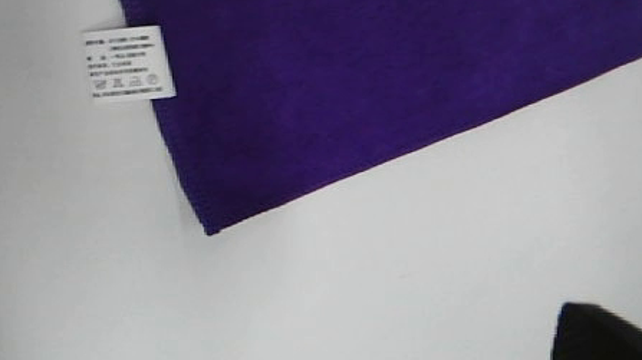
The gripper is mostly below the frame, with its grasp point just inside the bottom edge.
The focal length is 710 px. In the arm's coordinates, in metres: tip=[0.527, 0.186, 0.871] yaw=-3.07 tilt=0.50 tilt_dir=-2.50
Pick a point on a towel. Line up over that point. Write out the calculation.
Towel: at (354, 9)
Where the gripper would land: (92, 222)
Offset right in the picture ≈ 0.105 m
Offset up in the picture ≈ 0.081 m
Picture right, in the arm's axes = (cos(yaw), sin(yaw)) = (cos(-3.07), sin(-3.07)) = (-0.997, -0.072)
Picture up, in the arm's axes = (-sin(yaw), cos(yaw)) = (0.072, -0.997)
Move = offset right × picture right + offset up × picture up = 0.105 × (-0.997, -0.072) + 0.081 × (0.072, -0.997) = (-0.099, -0.088) m
New position = tip + move = (0.527, 0.186) + (-0.099, -0.088) = (0.428, 0.098) m
Distance to move = √((-0.099)² + (-0.088)²) = 0.132 m
Already lined up (within 0.02 m)? 0.132 ≥ 0.02, so no
